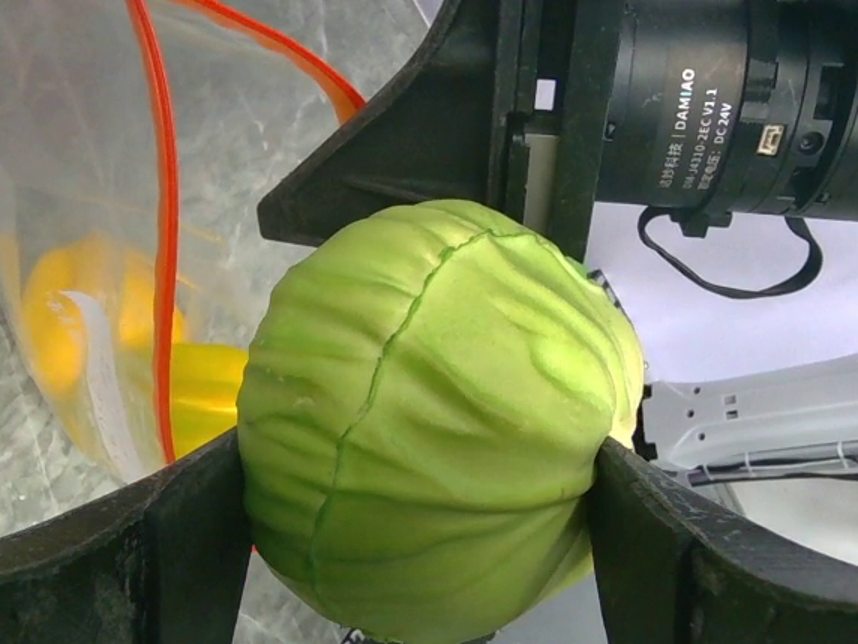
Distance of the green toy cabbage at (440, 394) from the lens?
Around 112 mm
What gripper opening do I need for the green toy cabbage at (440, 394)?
Around 68 mm
